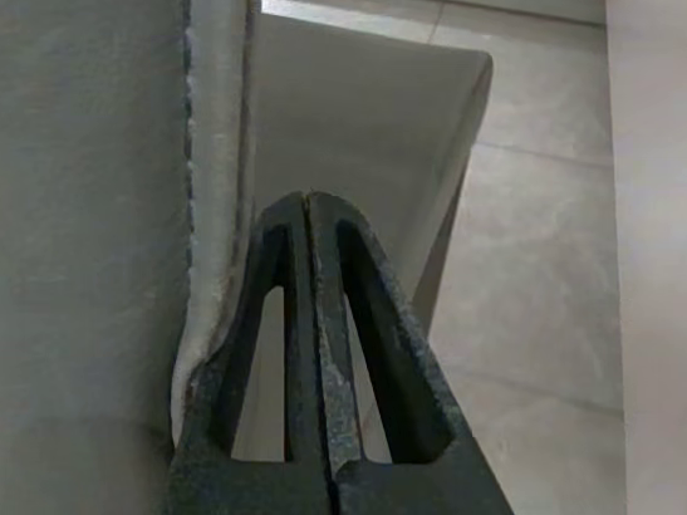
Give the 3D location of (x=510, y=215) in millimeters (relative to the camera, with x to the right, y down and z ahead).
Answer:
(266, -70, 1380)

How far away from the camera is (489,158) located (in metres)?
1.500

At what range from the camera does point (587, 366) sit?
1.128 meters

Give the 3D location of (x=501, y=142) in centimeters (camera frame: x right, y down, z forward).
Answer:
(28.3, -21.3, 154.7)

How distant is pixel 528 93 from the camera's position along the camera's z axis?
1.720 metres

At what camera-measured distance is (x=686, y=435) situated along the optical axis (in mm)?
880

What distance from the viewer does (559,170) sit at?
1.505 meters

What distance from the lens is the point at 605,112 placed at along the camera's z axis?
5.533 feet

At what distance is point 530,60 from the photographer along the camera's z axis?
1.840 meters

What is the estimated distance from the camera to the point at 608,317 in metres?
1.213

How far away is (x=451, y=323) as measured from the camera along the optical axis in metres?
1.154
